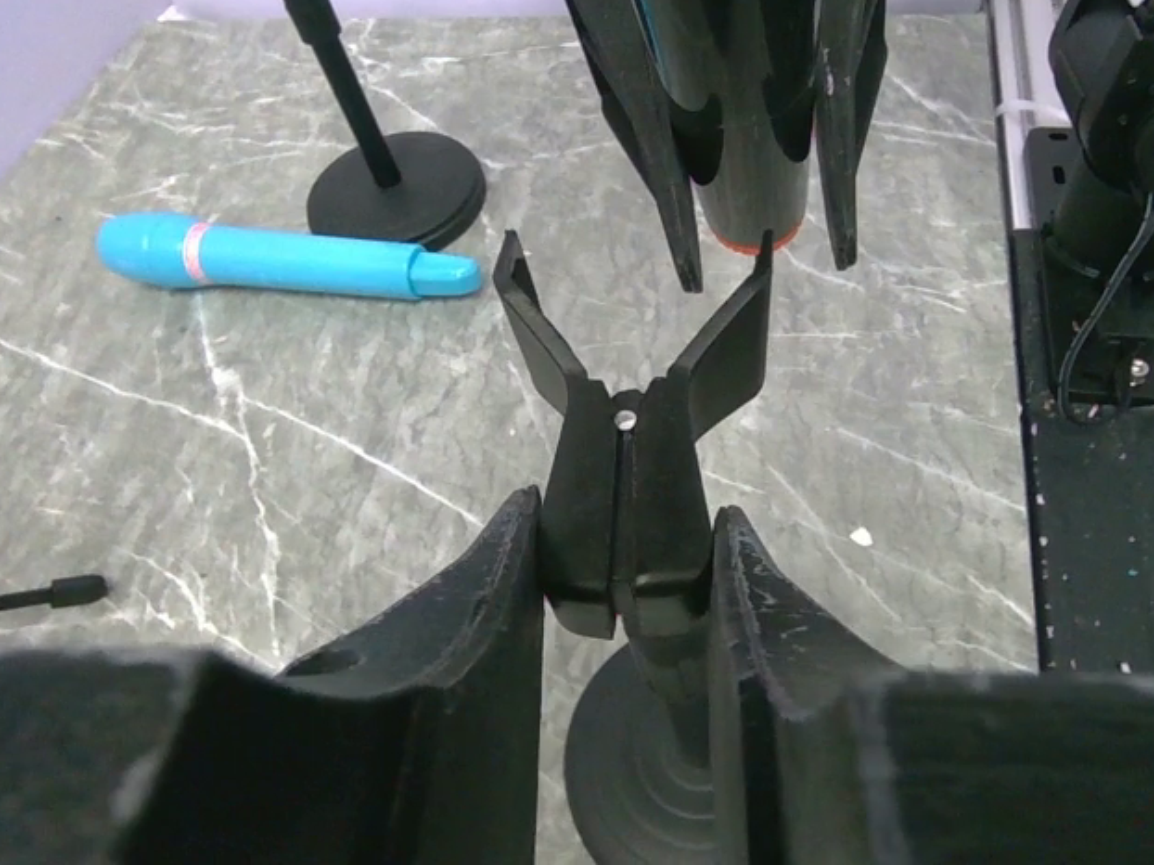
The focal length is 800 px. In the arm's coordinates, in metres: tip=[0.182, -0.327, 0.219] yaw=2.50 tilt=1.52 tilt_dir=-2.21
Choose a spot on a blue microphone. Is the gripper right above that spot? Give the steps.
Blue microphone: at (173, 251)
Going straight down, the gripper lands at: (638, 518)
Offset right in the picture ≈ -0.309 m
Offset up in the picture ≈ 0.282 m
Picture right, in the arm's axes = (cos(yaw), sin(yaw)) = (cos(2.50), sin(2.50)) = (-0.801, 0.598)
Picture up, in the arm's axes = (-sin(yaw), cos(yaw)) = (-0.598, -0.801)
Move = offset right × picture right + offset up × picture up = -0.309 × (-0.801, 0.598) + 0.282 × (-0.598, -0.801) = (0.079, -0.411) m
Target = tip + move = (0.182, -0.327) + (0.079, -0.411) = (0.261, -0.738) m
Distance to move = √(0.079² + (-0.411)²) = 0.419 m
Lined up (within 0.02 m)? 0.419 ≥ 0.02, so no
